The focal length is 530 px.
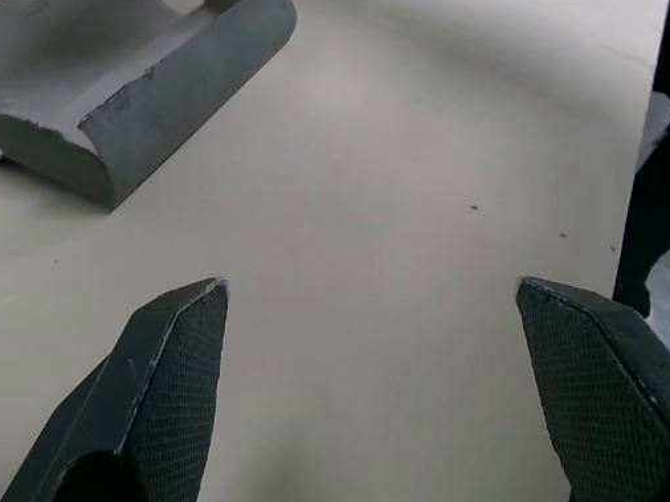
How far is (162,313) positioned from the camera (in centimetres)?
7.7

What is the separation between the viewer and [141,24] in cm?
29.3

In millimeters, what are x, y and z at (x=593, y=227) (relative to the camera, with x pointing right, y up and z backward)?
(105, 10, -214)

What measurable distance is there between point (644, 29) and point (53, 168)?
0.349 meters

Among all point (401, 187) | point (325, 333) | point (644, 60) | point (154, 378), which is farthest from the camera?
point (644, 60)

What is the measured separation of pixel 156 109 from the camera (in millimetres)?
210

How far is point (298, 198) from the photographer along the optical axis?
21.4 cm

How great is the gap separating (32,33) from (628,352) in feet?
0.929

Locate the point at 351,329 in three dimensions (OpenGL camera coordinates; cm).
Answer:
(0.5, -2.6, -17.2)

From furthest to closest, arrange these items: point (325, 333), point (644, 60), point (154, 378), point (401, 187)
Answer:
point (644, 60) > point (401, 187) > point (325, 333) > point (154, 378)

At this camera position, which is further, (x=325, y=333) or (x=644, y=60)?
(x=644, y=60)

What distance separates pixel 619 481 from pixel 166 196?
0.185 meters

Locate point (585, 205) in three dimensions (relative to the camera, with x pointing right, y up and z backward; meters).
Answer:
(0.106, 0.019, -0.222)

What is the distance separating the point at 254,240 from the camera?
0.650 feet

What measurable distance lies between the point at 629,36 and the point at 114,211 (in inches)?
12.48

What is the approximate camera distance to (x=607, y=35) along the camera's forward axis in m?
0.323

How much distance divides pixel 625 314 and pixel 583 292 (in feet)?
0.043

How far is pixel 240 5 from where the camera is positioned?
0.253 m

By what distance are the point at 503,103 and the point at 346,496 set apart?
20.7cm

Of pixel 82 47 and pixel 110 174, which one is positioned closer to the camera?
pixel 110 174

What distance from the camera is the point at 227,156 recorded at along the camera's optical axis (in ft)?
0.755

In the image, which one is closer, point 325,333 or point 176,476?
point 176,476

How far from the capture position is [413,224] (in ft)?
0.682
